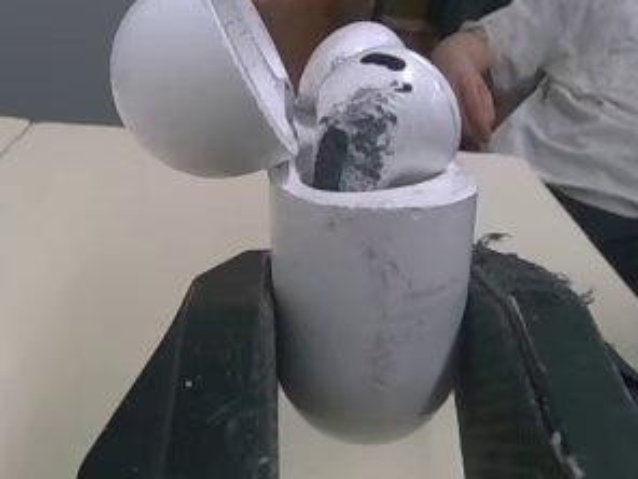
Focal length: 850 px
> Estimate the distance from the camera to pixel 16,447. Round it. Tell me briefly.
In camera coordinates, pixel 16,447 has a depth of 11 inches.
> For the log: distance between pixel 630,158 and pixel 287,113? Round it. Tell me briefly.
The straight-line distance between pixel 630,158 and pixel 287,113 is 38 inches.
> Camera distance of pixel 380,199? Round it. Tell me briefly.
From the lens, pixel 380,199 is about 3 inches away.
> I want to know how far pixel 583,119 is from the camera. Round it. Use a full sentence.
From the look of it, pixel 583,119 is 39 inches from the camera.
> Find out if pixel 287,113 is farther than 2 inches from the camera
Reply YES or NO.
YES
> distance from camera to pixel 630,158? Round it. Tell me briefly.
The photo places pixel 630,158 at a depth of 38 inches.
